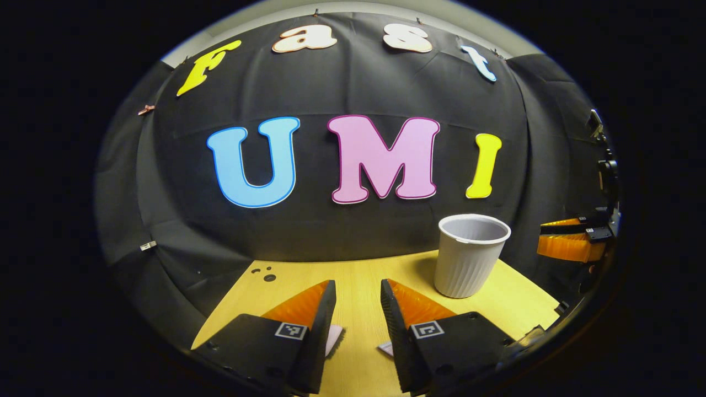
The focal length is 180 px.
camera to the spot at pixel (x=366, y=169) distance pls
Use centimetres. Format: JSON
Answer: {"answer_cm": 51.4}
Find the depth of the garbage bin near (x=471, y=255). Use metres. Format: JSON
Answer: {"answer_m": 0.358}
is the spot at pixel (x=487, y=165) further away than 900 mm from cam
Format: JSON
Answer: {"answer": false}
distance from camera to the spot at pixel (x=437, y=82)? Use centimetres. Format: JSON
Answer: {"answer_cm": 40.1}
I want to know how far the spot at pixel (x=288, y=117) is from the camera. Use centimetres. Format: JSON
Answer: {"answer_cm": 43.1}
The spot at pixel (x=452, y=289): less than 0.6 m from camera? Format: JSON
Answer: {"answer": true}
